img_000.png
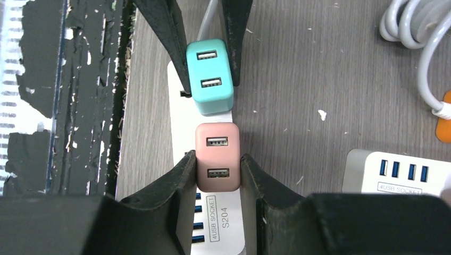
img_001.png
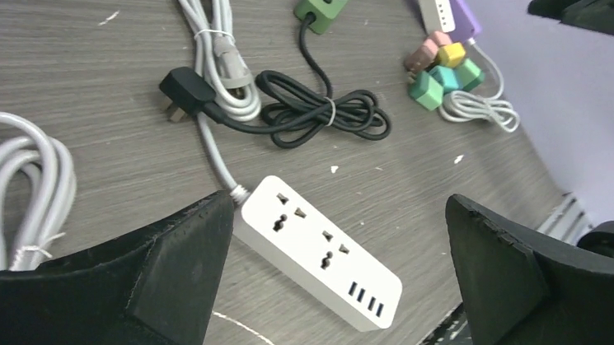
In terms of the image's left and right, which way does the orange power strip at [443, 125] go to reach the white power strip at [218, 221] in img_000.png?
left
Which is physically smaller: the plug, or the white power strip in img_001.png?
the plug
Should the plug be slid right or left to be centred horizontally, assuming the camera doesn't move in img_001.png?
right
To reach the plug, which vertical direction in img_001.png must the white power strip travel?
up
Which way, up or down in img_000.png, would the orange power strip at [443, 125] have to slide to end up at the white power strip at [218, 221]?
down
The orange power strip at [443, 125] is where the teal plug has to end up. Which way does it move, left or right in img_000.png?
right
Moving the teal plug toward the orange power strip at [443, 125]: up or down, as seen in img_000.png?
down
